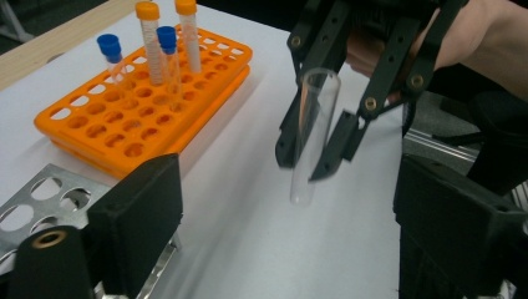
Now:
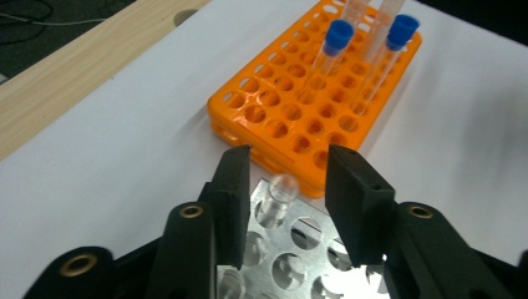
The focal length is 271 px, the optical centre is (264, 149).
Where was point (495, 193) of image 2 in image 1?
hidden
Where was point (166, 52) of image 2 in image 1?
[26, 88]
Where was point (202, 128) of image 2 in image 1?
[50, 146]
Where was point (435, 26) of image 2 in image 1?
[285, 43]
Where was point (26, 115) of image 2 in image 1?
out of view
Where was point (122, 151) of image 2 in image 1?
out of view
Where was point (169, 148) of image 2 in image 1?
[12, 167]
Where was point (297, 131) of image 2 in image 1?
[113, 131]
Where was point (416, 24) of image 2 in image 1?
[171, 30]
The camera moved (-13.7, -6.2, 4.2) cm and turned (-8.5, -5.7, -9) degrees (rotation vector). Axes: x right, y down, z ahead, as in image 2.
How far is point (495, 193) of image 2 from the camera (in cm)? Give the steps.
Same point in image 1: hidden, so can't triangulate
Depth ≈ 27.6 cm
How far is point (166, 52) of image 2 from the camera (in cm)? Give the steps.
Same point in image 1: (26, 88)
Lens distortion: small
Corrected for the turn = (26, 88) rotated by (8.5, 5.7, 9) degrees = (74, 16)
Disparity in x = 74 - 166 = -92 px
Pixels from centre = 74 - 264 = -190 px
Depth = (focal length × move right - pixels from centre × move ahead) / disparity = (271 × (-13.7) - (-190) × 4.2) / (-92) = (-3712.7 - (-798)) / (-92) = -2914.7 / (-92) = 31.7 cm
